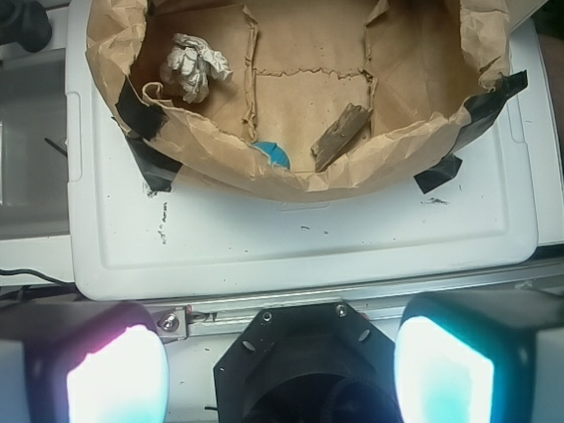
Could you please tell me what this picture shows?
An open brown paper bag held with black tape sits on a white plastic surface, with a few small items inside it, seen from above a gripper.
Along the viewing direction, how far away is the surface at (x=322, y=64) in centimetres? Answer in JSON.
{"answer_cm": 30}
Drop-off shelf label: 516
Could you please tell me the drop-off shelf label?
516
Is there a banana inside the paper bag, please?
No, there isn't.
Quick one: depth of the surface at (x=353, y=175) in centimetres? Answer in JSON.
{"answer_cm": 17}
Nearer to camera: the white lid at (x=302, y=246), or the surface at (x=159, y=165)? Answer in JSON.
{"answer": "surface at (x=159, y=165)"}
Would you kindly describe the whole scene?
A brown paper bag with black tape on its edges lies open on a white plastic surface, holding a crumpled whitish item, a blue item and a grayish-brown piece. Below it are a metal rail and a black bracket-like part. Two dark gripper fingers with brightly glowing pink, white and cyan areas show at the bottom corners.
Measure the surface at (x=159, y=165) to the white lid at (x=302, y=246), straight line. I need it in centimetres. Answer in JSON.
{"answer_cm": 14}
